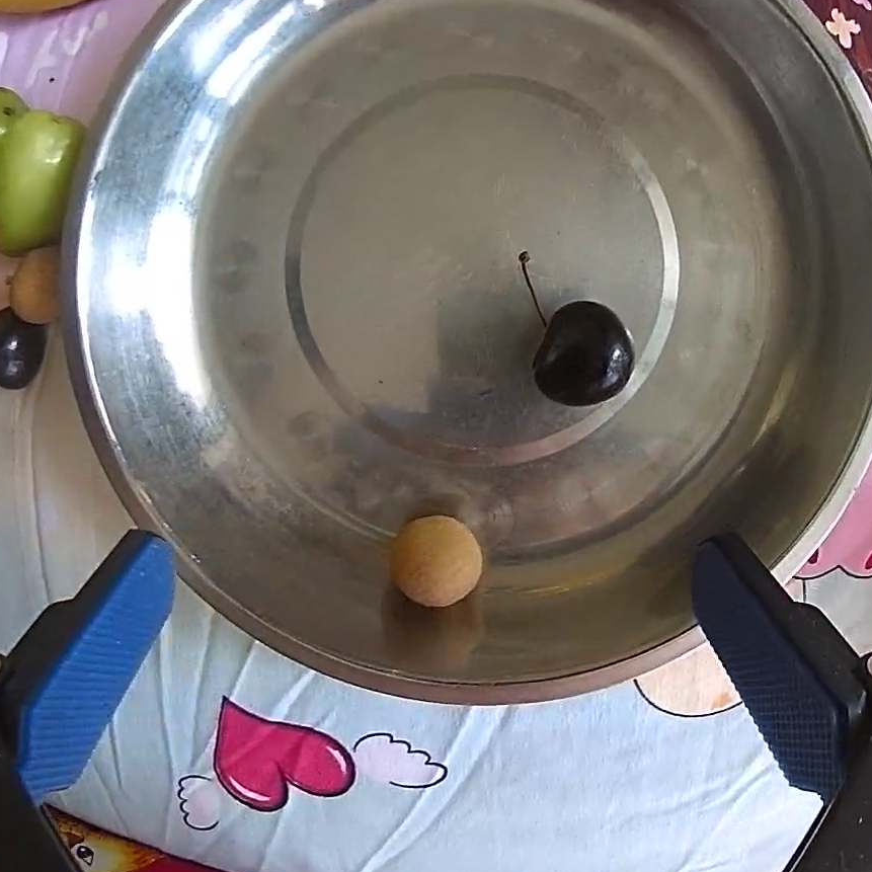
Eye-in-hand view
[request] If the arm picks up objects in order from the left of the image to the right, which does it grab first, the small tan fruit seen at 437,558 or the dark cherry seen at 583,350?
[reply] the small tan fruit
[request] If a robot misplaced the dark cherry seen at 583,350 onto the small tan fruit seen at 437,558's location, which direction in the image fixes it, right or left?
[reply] right
